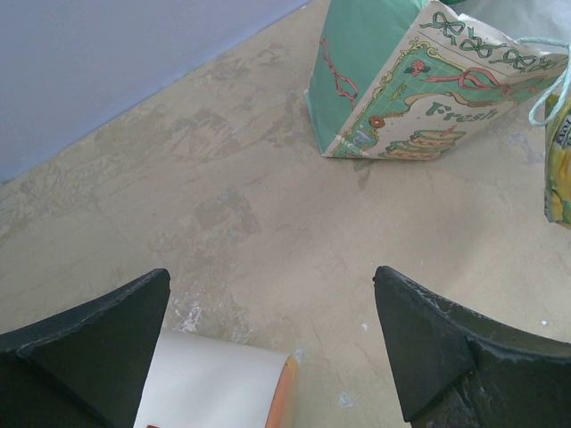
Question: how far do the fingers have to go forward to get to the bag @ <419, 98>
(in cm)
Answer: Looks like 24.0 centimeters.

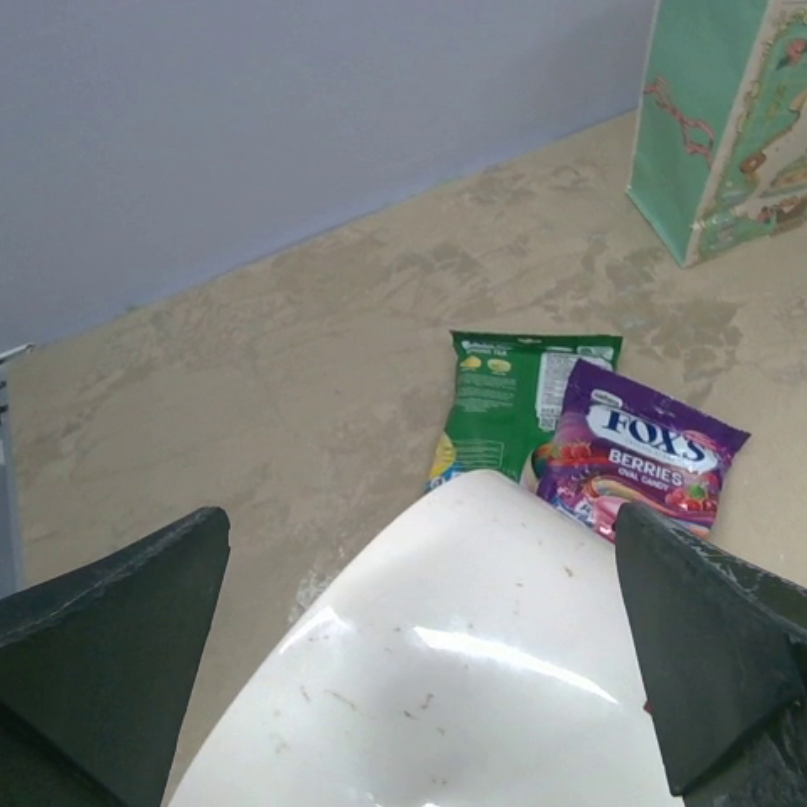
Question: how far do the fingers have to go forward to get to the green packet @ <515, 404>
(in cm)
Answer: Looks like 26.3 centimeters.

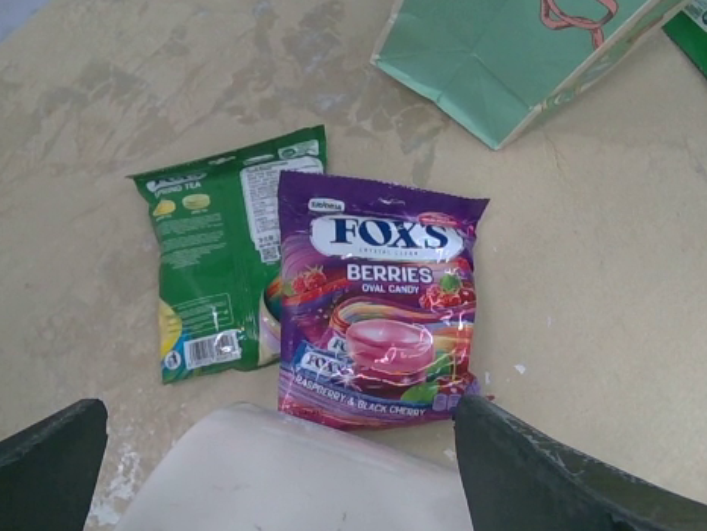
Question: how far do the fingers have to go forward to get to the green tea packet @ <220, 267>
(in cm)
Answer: Looks like 20.0 centimeters.

